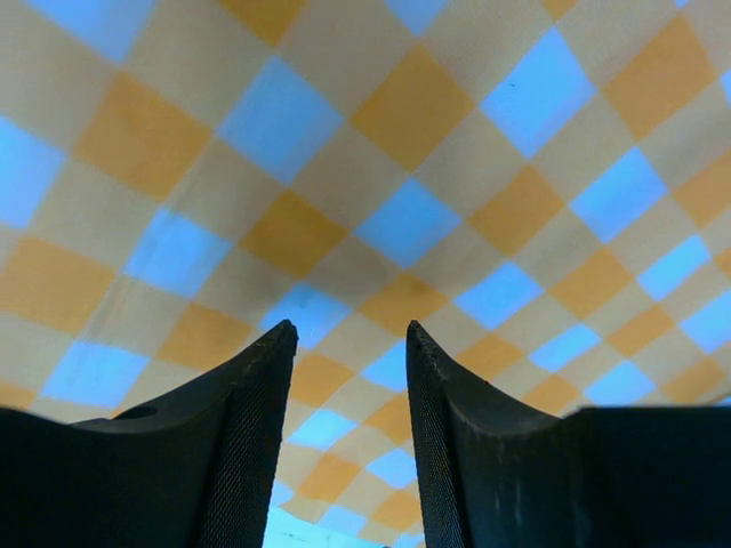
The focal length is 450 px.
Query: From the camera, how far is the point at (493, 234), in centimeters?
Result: 15.4
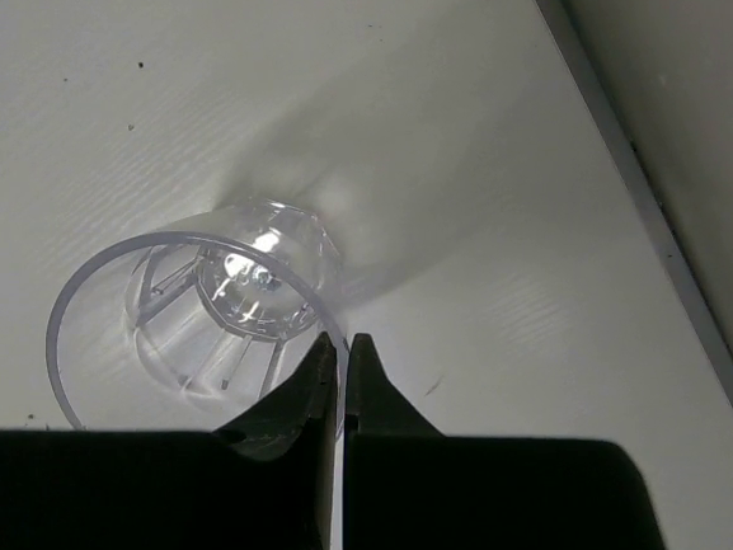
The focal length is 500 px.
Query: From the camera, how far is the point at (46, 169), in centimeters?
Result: 20.6
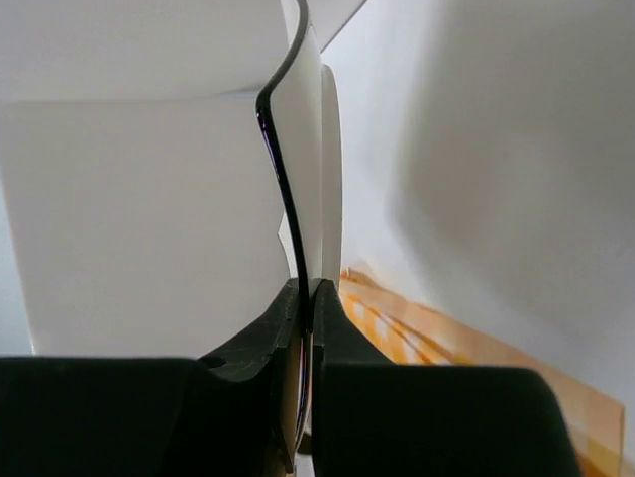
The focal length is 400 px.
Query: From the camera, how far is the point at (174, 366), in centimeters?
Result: 3.3
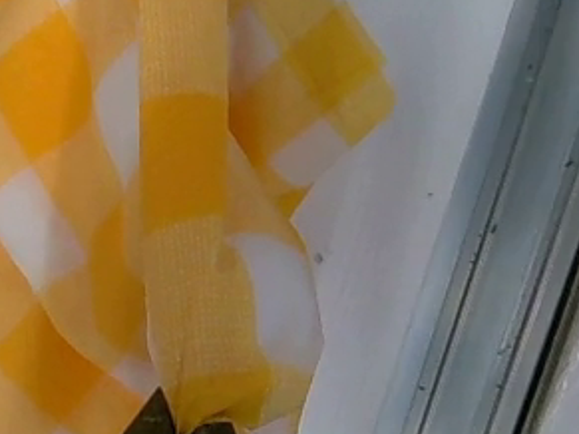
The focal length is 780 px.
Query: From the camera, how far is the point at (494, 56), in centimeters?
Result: 32.5
